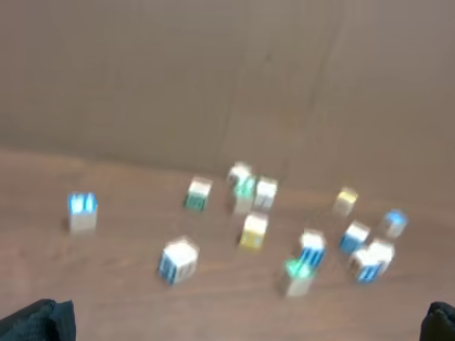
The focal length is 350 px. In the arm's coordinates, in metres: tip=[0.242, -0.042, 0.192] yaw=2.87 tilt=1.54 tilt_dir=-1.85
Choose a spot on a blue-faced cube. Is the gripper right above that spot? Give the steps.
Blue-faced cube: pixel (180, 254)
Spot straight below the gripper: below the image
Error right in the image ≈ -0.015 m
Error up in the image ≈ 0.253 m
Image right, in the arm's axes = (cos(yaw), sin(yaw)) = (cos(2.87), sin(2.87)) = (-0.963, 0.268)
Image up, in the arm's axes = (-sin(yaw), cos(yaw)) = (-0.268, -0.963)
Move = error right × image right + error up × image up = -0.015 × (-0.963, 0.268) + 0.253 × (-0.268, -0.963) = (-0.053, -0.248) m
New position = tip + move = (0.242, -0.042) + (-0.053, -0.248) = (0.189, -0.290) m
Length of the move = √((-0.053)² + (-0.248)²) = 0.254 m
Lined up (within 0.02 m)? 0.254 ≥ 0.02, so no
